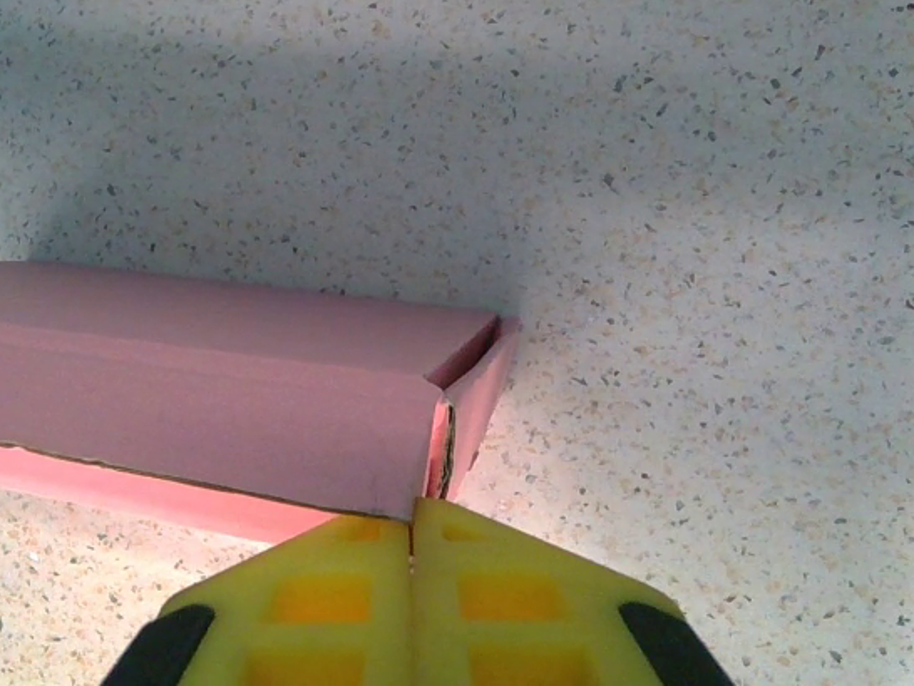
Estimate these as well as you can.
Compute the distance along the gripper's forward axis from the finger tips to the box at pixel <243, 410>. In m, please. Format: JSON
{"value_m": 0.019}
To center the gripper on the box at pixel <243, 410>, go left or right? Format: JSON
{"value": "left"}
